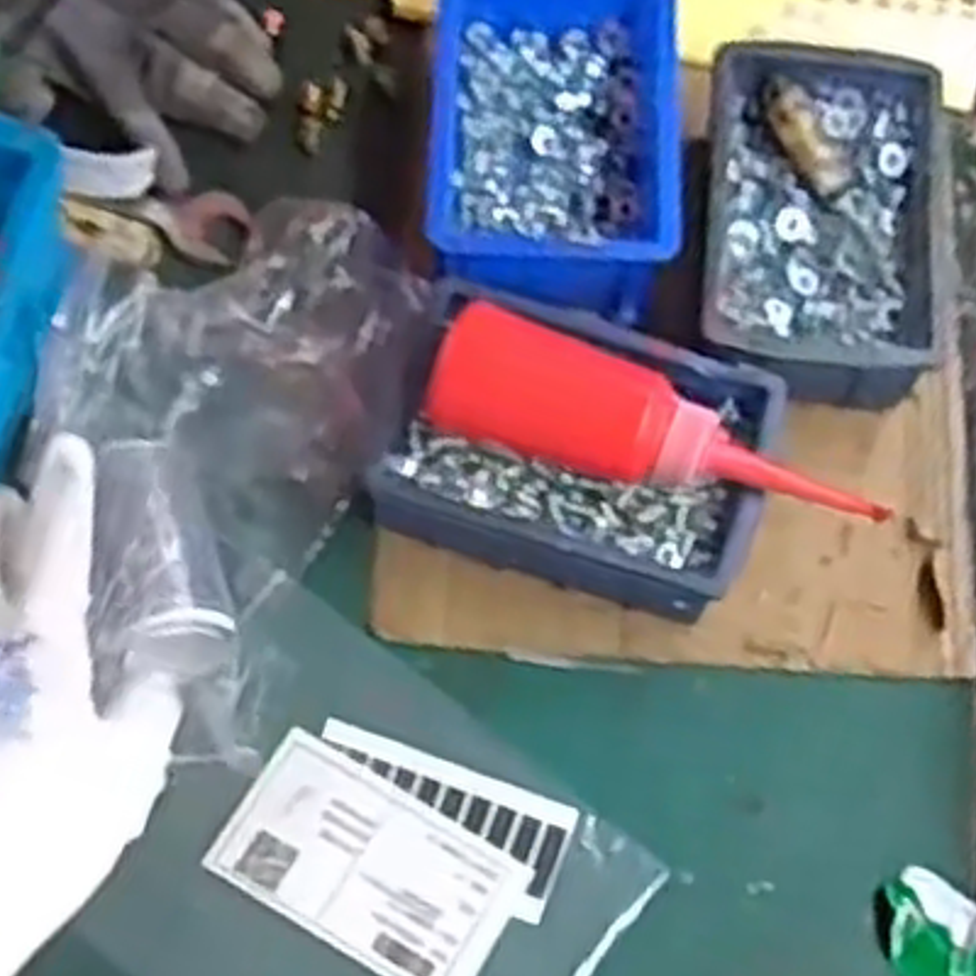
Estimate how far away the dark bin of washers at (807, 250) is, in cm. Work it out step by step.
Edge pixels: (832, 50), (813, 402)
Physical size ≈ 14.2 cm
Apparent size = √((832 - 813)² + (402 - 50)²) = 353 px
Focal length ≈ 1510 px
Depth = focal length · physical size / apparent size = 1510 · 14.2 / 353 = 60.7 cm
